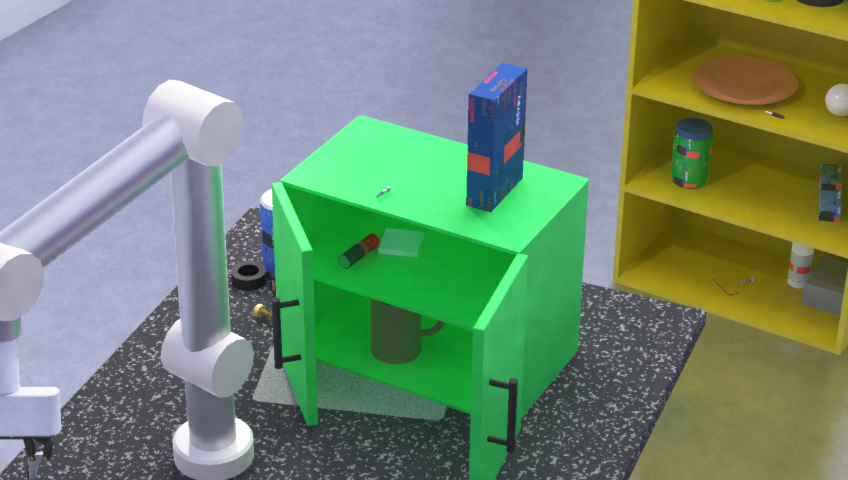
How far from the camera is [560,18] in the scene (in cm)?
572.2

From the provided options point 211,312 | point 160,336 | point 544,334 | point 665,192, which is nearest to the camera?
point 211,312

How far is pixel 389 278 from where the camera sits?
2540mm

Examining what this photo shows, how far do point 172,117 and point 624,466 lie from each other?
75.9 cm

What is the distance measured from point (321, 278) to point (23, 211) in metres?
2.385

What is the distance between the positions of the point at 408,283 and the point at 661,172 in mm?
1976

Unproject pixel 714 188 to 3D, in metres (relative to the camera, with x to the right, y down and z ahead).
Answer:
(0.676, -0.120, 4.345)

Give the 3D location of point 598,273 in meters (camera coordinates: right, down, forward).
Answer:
(0.424, 0.081, 4.531)

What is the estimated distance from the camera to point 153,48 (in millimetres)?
5530

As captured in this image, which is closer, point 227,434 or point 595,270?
point 227,434

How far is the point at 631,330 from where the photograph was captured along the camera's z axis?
269.0cm

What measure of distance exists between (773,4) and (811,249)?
27.19 inches

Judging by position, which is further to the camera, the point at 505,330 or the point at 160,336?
the point at 160,336

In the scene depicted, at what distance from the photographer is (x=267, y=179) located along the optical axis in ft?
16.061

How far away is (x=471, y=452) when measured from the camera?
230.5 cm

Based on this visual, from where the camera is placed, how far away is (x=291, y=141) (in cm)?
506.6

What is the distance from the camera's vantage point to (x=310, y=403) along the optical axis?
247.3cm

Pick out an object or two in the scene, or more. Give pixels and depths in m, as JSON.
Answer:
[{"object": "battery", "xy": [359, 250], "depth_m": 2.565}]
